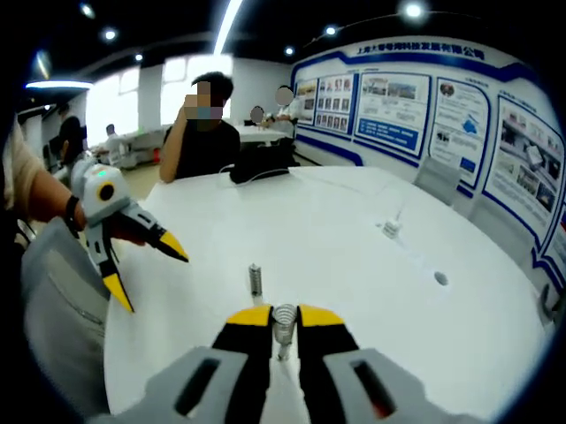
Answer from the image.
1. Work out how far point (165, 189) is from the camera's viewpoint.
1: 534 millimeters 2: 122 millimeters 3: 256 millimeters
1
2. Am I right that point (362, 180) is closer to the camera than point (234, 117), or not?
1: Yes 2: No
1
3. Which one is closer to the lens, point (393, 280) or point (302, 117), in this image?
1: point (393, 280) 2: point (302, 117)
1
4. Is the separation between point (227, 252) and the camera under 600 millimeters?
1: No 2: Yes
2
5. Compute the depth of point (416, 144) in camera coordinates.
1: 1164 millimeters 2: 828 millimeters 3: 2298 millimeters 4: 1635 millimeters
4
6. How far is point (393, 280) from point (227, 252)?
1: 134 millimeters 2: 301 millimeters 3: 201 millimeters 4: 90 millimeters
2
